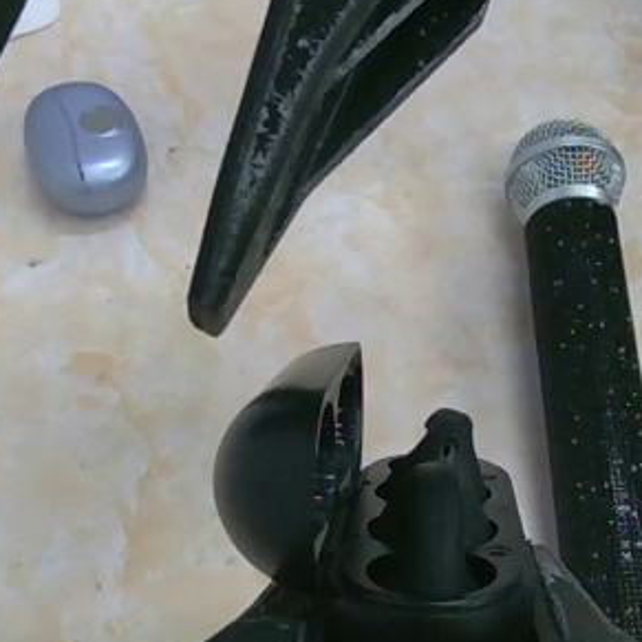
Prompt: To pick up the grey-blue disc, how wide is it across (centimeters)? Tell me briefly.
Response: 4.8 cm

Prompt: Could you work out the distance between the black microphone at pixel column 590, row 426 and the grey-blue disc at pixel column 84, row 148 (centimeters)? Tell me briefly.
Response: Best guess: 23.8 cm.

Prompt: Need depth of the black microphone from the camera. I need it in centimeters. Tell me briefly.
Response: The camera is 35.4 cm from the black microphone.

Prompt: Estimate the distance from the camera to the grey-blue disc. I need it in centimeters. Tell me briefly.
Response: Close to 39.6 cm.

